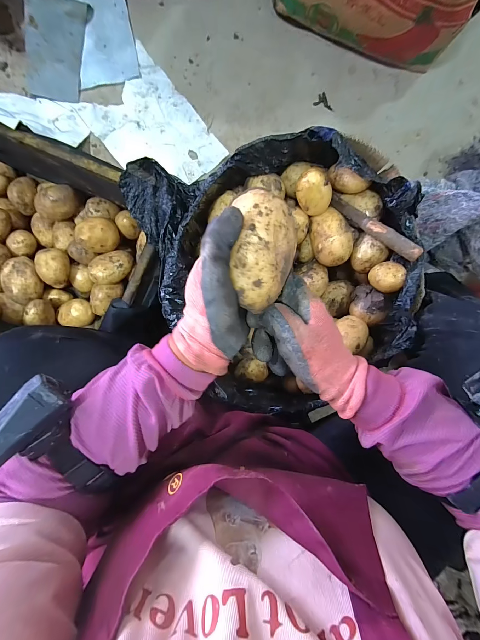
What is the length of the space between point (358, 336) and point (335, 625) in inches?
14.54

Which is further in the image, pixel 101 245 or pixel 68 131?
pixel 68 131

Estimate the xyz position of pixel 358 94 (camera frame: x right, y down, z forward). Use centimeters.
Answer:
(31.1, -59.5, 70.3)

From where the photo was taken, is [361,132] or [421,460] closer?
[421,460]

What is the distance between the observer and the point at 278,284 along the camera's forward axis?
25.1 cm

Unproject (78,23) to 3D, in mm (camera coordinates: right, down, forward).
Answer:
(-410, -751, 675)

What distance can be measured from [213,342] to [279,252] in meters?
0.100

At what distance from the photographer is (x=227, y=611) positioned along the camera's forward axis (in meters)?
0.155

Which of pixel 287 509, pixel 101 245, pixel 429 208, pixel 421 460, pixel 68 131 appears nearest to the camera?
pixel 287 509

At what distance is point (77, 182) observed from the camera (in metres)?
0.584

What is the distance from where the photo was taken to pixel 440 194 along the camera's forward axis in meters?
0.470

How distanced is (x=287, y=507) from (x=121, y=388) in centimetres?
16.5

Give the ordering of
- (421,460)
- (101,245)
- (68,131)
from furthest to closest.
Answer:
(68,131) > (101,245) > (421,460)

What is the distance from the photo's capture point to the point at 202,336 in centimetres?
23.3

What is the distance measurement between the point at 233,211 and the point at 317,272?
0.308 metres

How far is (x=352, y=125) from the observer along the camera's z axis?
70.8 centimetres

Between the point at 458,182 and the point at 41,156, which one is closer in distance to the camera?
the point at 41,156

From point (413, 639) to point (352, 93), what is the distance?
97.7 cm

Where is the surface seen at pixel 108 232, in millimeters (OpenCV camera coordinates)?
(-283, -188, 571)

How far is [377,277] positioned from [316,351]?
0.309m

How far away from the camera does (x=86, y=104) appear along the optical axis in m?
0.679

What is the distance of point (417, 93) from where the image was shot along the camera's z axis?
70.2 centimetres

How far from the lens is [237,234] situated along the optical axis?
8.90 inches
